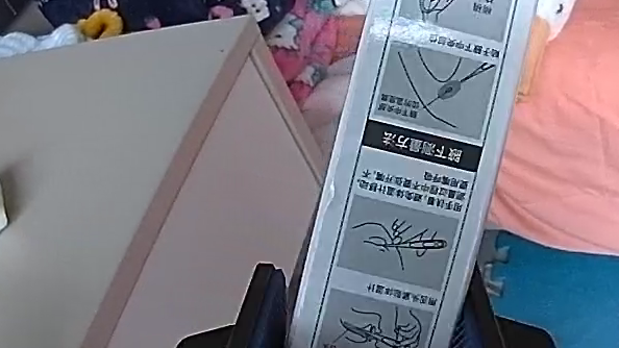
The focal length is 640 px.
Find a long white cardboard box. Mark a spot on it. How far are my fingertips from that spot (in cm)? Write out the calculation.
Where the fingertips would meet: at (370, 295), depth: about 12.9 cm
Long white cardboard box: at (418, 201), depth: about 9.8 cm
Ahead = object depth - fingertip depth = 9.8 - 12.9 = -3.1 cm
Right of the fingertips: about 0.7 cm
Down from the fingertips: about -2.4 cm
Straight-line distance = sqrt(ahead^2 + right^2 + down^2) = sqrt((-3.1)^2 + 0.7^2 + (-2.4)^2) = 4.0 cm
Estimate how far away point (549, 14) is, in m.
0.727
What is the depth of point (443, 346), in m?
0.100
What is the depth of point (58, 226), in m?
0.346
